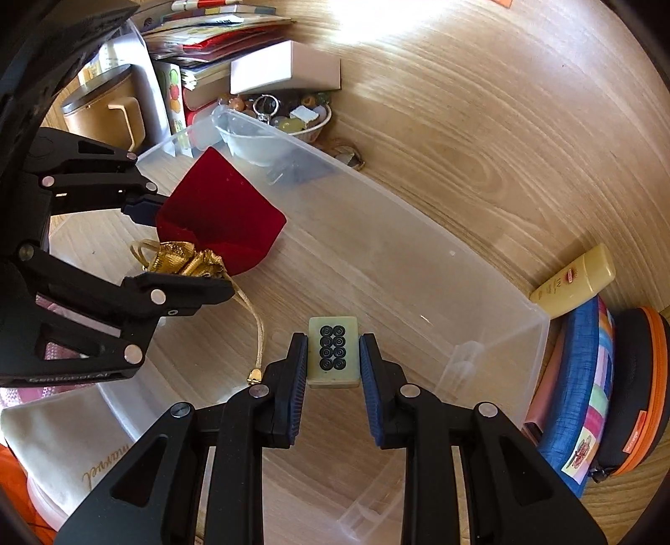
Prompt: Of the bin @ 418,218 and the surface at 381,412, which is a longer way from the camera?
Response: the bin @ 418,218

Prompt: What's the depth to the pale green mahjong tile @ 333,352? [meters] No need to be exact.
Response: 0.12 meters

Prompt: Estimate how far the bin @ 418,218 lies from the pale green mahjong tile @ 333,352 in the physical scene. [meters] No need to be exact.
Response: 0.08 meters

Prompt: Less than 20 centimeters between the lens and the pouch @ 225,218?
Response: yes

